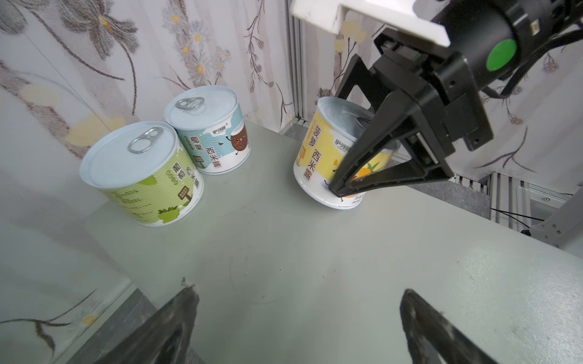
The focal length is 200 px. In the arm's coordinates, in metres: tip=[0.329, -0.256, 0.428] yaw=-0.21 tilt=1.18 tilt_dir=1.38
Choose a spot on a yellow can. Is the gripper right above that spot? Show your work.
Yellow can: pixel (318, 151)
Where the gripper would land: (302, 323)
Offset right in the image ≈ 0.018 m
Offset up in the image ≈ 0.101 m
Image right, in the arm's axes = (cos(yaw), sin(yaw)) = (cos(-0.21), sin(-0.21)) = (0.978, -0.208)
Image up, in the arm's axes = (-sin(yaw), cos(yaw)) = (0.208, 0.978)
Move = offset right × image right + offset up × image up = 0.018 × (0.978, -0.208) + 0.101 × (0.208, 0.978) = (0.039, 0.095) m
Target = tip + move = (0.329, -0.256) + (0.039, 0.095) = (0.368, -0.161) m
Distance to move = √(0.039² + 0.095²) = 0.103 m
Lined up (within 0.02 m)? 0.103 ≥ 0.02, so no
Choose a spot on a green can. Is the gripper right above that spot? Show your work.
Green can: pixel (142, 176)
Where the gripper would land: (302, 323)
Offset right in the image ≈ -0.120 m
Offset up in the image ≈ 0.084 m
Image right, in the arm's axes = (cos(yaw), sin(yaw)) = (cos(-0.21), sin(-0.21)) = (0.978, -0.208)
Image up, in the arm's axes = (-sin(yaw), cos(yaw)) = (0.208, 0.978)
Move = offset right × image right + offset up × image up = -0.120 × (0.978, -0.208) + 0.084 × (0.208, 0.978) = (-0.100, 0.107) m
Target = tip + move = (0.329, -0.256) + (-0.100, 0.107) = (0.229, -0.149) m
Distance to move = √((-0.100)² + 0.107²) = 0.146 m
Lined up (within 0.02 m)? 0.146 ≥ 0.02, so no
